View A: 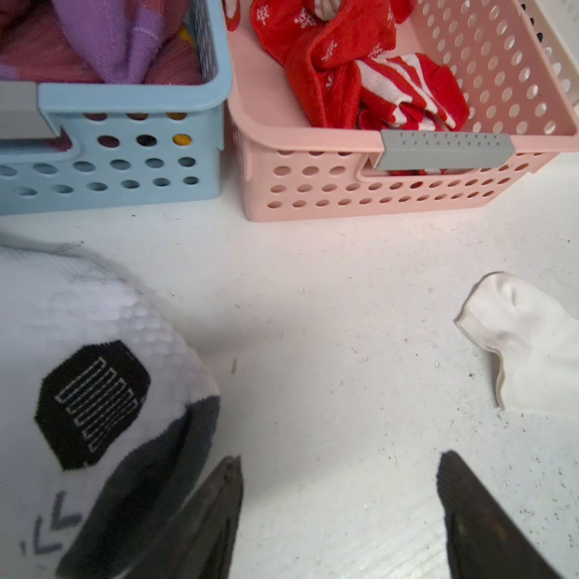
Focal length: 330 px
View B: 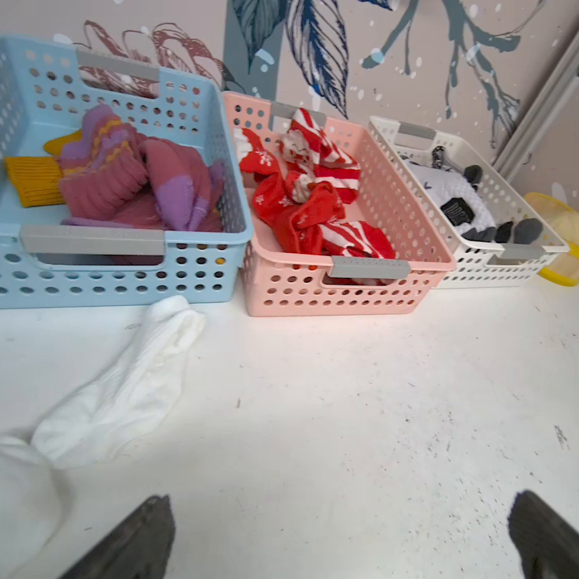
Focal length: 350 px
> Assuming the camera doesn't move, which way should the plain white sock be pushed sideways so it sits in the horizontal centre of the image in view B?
Right
